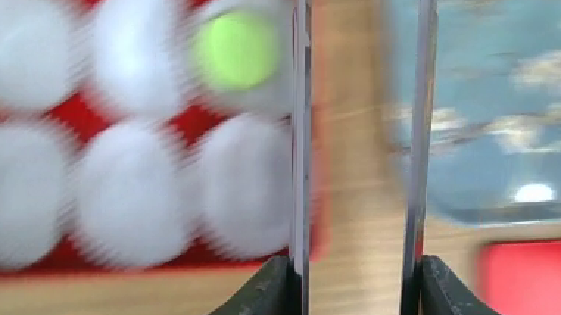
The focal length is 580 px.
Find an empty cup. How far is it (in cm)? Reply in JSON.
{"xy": [136, 49], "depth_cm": 33.2}
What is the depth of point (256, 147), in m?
0.34
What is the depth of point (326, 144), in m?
0.36
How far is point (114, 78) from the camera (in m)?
0.33
